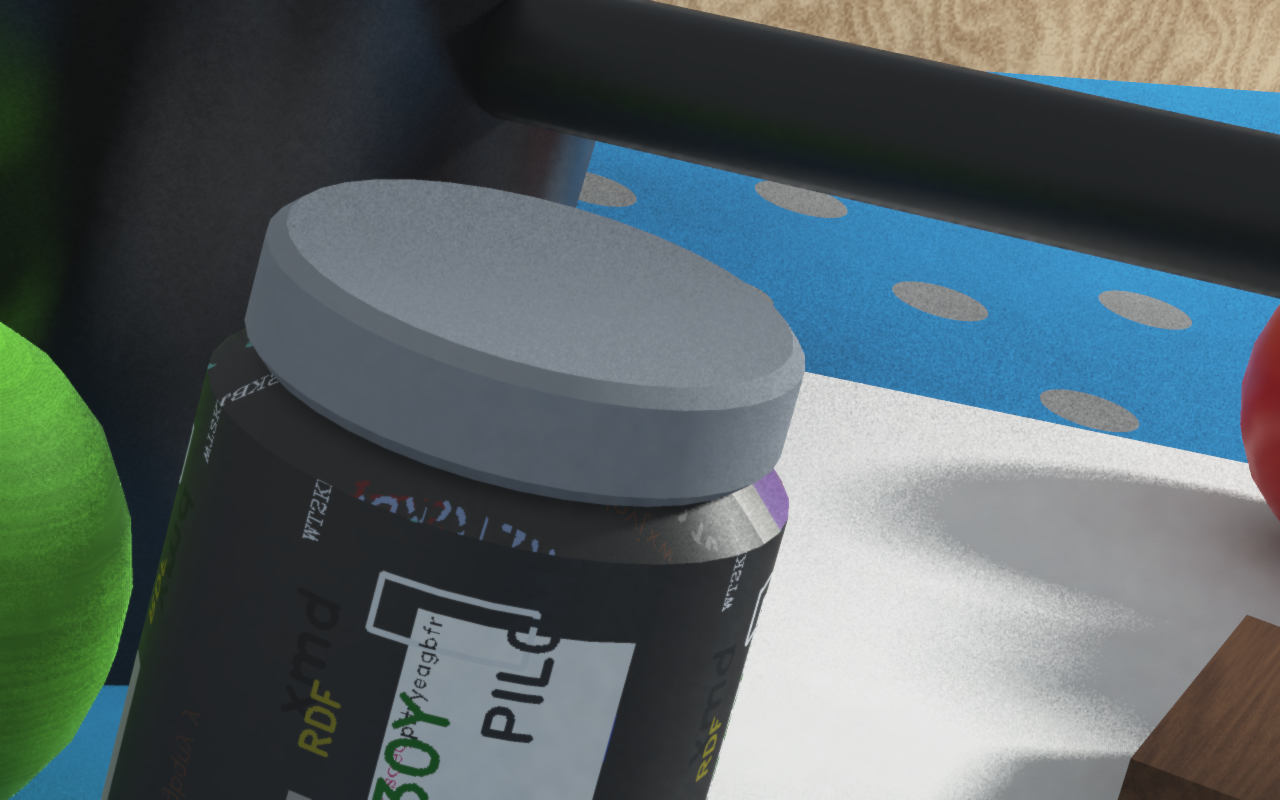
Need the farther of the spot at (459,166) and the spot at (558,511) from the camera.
the spot at (459,166)

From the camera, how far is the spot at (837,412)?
1048 mm

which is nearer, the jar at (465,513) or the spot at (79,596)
the jar at (465,513)

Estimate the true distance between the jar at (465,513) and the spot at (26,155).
188 mm

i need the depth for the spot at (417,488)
640 mm

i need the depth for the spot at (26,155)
807 mm

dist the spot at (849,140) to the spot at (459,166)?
72 mm

